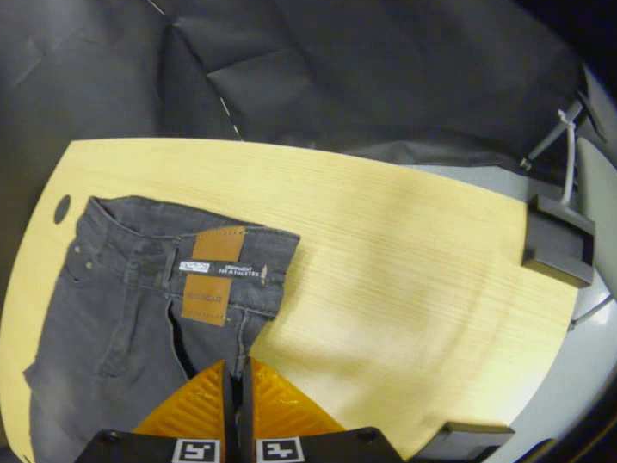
- is the camera less than 10 centimeters away from point <197, 312>
- no
- Camera-to-point <204, 50> range in cm?
- 56.0 centimeters
- Compute the depth difference, point <58, 119> minus point <385, 169>. Give it in cm.
- 13.7 centimeters
